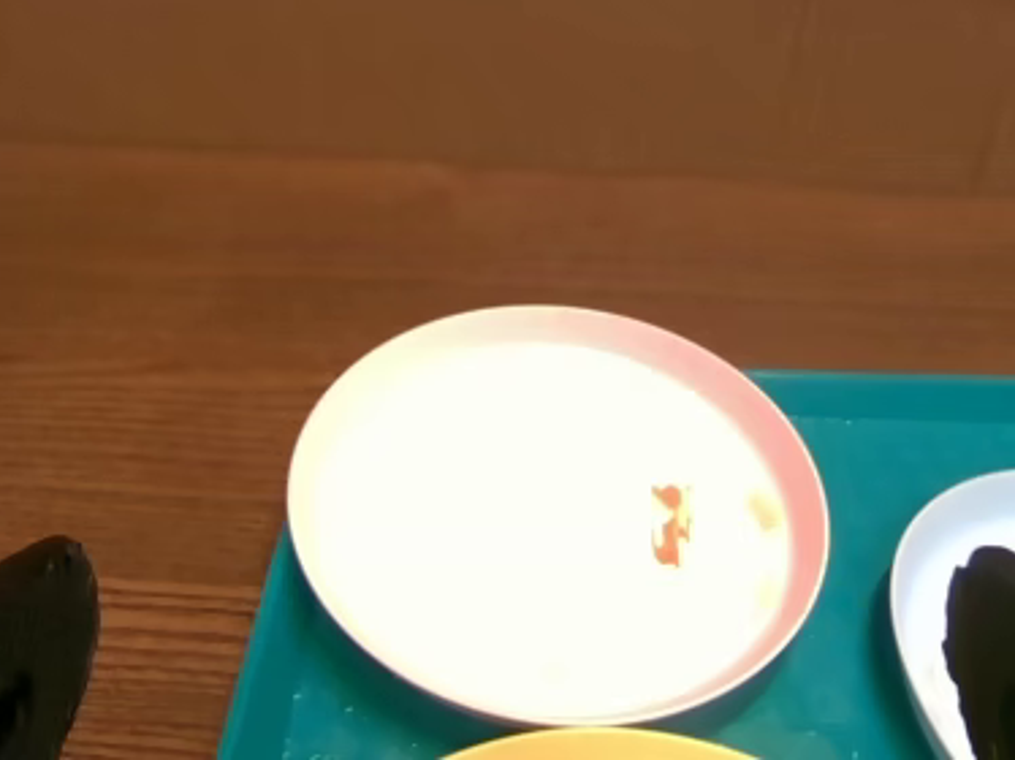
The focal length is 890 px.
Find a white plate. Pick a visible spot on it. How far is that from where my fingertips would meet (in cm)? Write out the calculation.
Where the fingertips would meet: pixel (516, 586), depth: about 9.5 cm
White plate: pixel (554, 489), depth: about 33.1 cm
Forward = object depth - fingertip depth = 33.1 - 9.5 = 23.6 cm
Right of the fingertips: about 1.2 cm
Down from the fingertips: about 4.7 cm
Distance = sqrt(forward^2 + right^2 + down^2) = sqrt(23.6^2 + 1.2^2 + 4.7^2) = 24.1 cm
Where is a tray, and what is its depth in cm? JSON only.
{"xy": [905, 432], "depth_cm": 38.5}
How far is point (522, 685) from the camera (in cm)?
26.5
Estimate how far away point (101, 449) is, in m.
0.352
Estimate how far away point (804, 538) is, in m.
0.302
